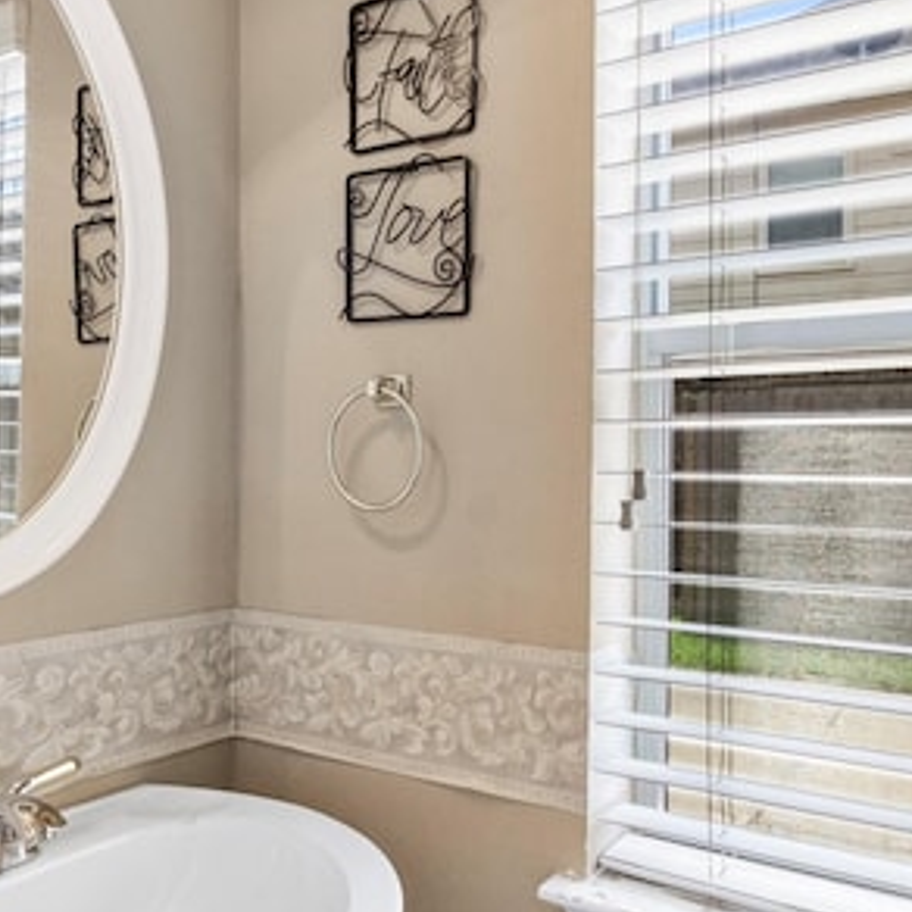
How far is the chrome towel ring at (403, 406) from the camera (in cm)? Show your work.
Opposite edges: (377, 374), (377, 515)
Real span ≈ 18.3 cm
Span in the image = 515 - 374 = 141 px
Focal length ≈ 940 px
Distance from the camera = focal length * real span / span in the image = 940 * 18.3 / 141 = 122.0 cm
